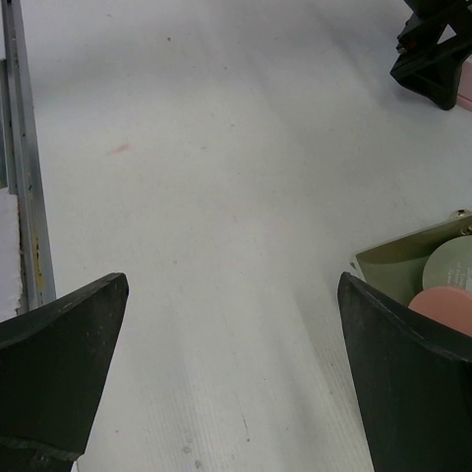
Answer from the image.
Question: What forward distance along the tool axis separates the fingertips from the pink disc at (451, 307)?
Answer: The forward distance from the fingertips along the gripper's axis to the pink disc at (451, 307) is 6.5 centimeters.

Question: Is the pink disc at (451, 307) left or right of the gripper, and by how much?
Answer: The sideways correction needed to align the end effector with the pink disc at (451, 307) is 16.1 centimeters to the right.

